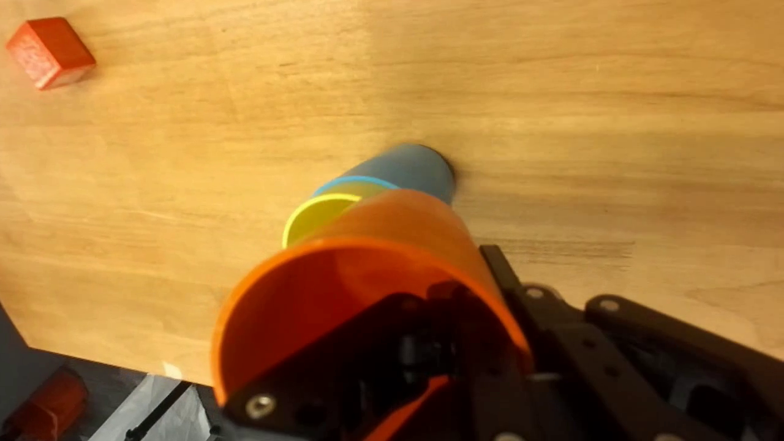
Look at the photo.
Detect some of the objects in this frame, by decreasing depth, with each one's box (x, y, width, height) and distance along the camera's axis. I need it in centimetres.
1. red plastic object: [9, 369, 78, 72]; 209.7 cm
2. red plastic object: [6, 17, 90, 72]; 31.1 cm
3. blue cup: [314, 144, 141, 61]; 24.2 cm

